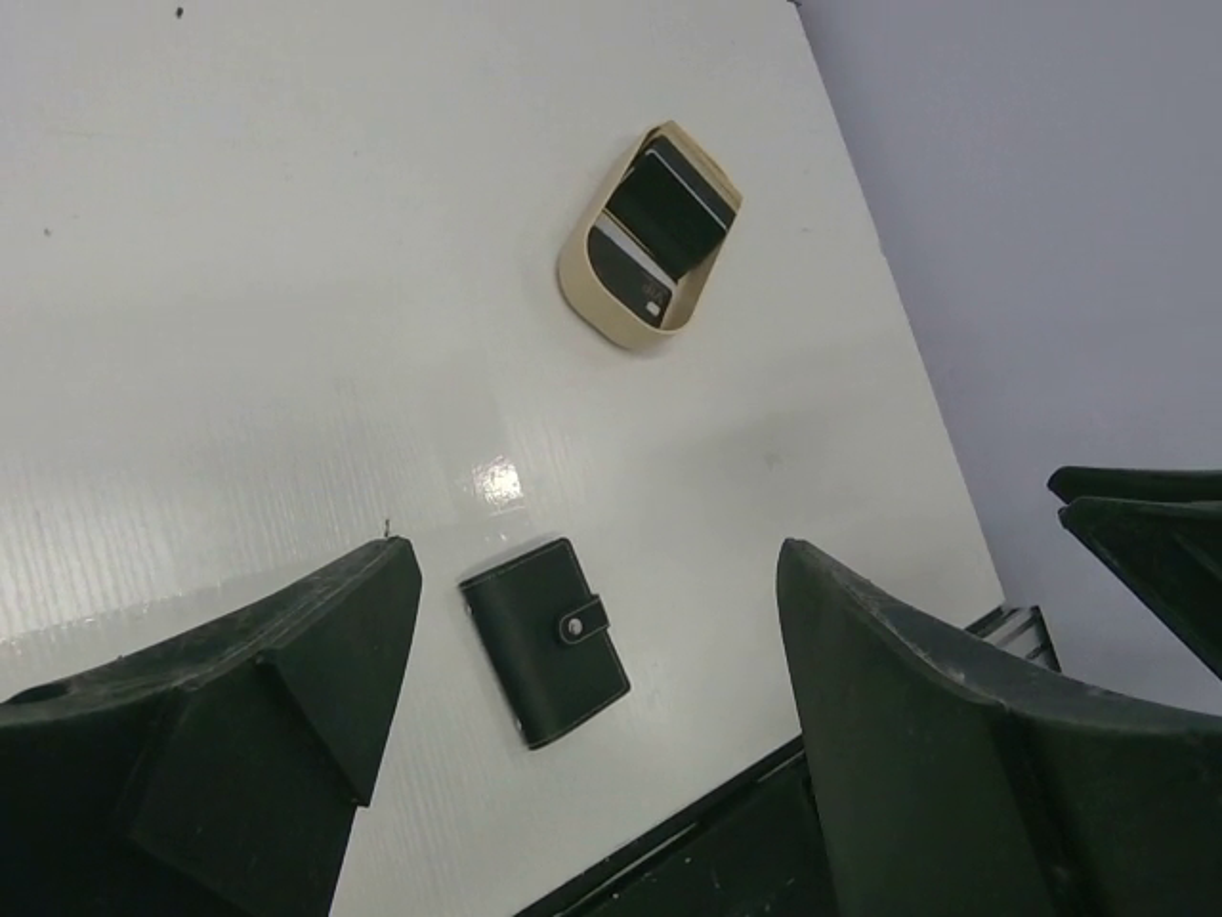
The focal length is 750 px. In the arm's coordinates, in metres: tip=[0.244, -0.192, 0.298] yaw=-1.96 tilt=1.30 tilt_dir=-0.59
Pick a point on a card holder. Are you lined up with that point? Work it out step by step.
Card holder: pixel (541, 621)
Where the gripper would land if it went straight down: (278, 643)
Gap right in the image ≈ 0.140 m
Gap up in the image ≈ 0.021 m
Image right, in the arm's axes = (cos(yaw), sin(yaw)) = (cos(-1.96), sin(-1.96)) = (-0.379, -0.925)
Image up, in the arm's axes = (-sin(yaw), cos(yaw)) = (0.925, -0.379)
Move = gap right * image right + gap up * image up = 0.140 * (-0.379, -0.925) + 0.021 * (0.925, -0.379) = (-0.034, -0.137) m
Target = tip + move = (0.244, -0.192) + (-0.034, -0.137) = (0.210, -0.329) m
Distance to move = sqrt((-0.034)^2 + (-0.137)^2) = 0.141 m
Lined up (within 0.02 m)? 0.141 >= 0.02, so no
